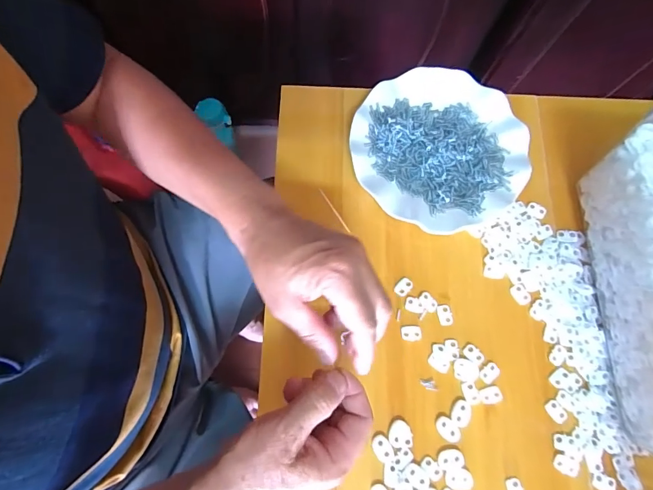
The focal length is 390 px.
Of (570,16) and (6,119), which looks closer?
(6,119)

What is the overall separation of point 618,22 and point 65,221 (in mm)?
820

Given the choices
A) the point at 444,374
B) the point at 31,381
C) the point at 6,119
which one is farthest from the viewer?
the point at 444,374

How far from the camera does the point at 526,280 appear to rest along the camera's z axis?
41.7 centimetres

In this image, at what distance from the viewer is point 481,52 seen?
0.687 meters

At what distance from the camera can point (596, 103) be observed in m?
0.477

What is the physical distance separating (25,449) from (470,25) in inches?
30.34

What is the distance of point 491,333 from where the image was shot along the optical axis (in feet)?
1.328

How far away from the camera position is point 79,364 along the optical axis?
0.271 meters

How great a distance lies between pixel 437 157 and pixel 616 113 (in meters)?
0.221

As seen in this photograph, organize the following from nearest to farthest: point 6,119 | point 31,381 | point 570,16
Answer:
point 6,119, point 31,381, point 570,16

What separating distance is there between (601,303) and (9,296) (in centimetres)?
49.1

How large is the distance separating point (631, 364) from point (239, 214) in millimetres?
360

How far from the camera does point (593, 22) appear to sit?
2.155 ft

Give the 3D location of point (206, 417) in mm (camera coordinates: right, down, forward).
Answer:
(-146, 207, 470)

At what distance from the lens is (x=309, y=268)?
0.273 m

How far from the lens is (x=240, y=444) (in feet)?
0.904

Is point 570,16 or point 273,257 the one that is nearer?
point 273,257

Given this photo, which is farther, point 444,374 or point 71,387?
point 444,374

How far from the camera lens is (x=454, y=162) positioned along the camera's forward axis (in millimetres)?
429

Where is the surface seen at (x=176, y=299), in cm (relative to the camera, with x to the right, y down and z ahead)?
(-17.9, 6.4, 45.0)

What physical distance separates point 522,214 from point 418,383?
20.8cm

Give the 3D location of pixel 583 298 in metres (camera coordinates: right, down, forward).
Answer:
(0.248, 0.051, 0.412)
